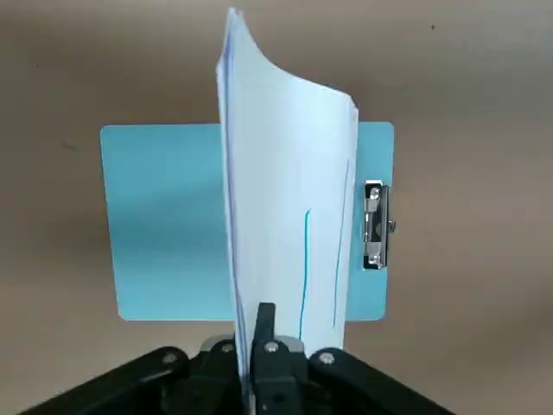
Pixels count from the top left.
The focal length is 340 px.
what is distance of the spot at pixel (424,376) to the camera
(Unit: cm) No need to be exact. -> 40
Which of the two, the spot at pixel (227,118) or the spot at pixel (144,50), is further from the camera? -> spot at pixel (144,50)
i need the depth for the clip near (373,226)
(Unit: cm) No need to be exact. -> 36
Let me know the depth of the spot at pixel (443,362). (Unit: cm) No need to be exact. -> 40
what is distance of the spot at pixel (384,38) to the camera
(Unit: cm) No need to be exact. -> 34
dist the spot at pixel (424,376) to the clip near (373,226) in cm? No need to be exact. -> 20
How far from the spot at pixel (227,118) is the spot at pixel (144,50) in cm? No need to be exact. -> 29
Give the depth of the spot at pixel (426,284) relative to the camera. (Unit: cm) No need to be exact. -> 38
